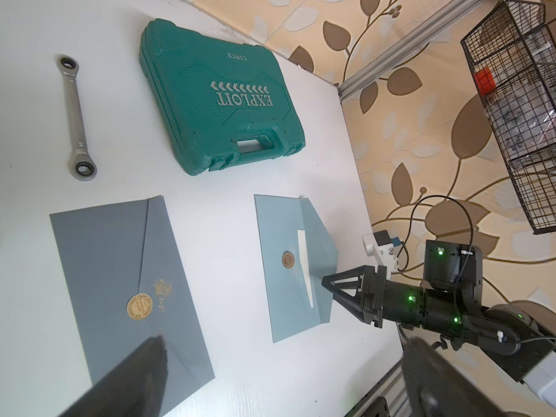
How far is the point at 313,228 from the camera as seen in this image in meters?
0.52

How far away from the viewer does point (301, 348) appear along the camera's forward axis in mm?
416

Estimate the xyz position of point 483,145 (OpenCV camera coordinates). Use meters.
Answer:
(0.469, -0.135, 0.568)

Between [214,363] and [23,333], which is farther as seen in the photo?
[214,363]

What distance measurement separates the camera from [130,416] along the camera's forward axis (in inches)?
3.11

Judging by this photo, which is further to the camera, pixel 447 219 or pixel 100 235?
pixel 447 219

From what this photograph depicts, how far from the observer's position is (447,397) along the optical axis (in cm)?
6.9

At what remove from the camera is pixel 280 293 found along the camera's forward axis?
0.42m

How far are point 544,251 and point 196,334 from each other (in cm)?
65.9

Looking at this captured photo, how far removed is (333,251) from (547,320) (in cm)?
43.6

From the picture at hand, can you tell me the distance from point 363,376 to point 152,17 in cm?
69.4

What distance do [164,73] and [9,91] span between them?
5.90 inches

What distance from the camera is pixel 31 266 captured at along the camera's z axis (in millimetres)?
242

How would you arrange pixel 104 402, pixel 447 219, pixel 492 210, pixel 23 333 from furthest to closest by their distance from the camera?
pixel 447 219, pixel 492 210, pixel 23 333, pixel 104 402

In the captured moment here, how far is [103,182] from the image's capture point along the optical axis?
296 mm

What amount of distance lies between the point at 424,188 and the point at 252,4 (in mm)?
567

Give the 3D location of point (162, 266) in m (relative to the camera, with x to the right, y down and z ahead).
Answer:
(-0.138, 0.065, 0.313)

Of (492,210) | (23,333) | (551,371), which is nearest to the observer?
(23,333)

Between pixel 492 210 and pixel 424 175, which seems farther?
pixel 424 175

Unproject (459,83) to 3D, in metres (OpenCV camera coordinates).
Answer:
(0.439, -0.285, 0.604)

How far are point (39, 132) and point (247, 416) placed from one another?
388 millimetres

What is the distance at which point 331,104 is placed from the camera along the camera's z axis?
2.338 feet

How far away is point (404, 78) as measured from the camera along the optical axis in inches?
27.56
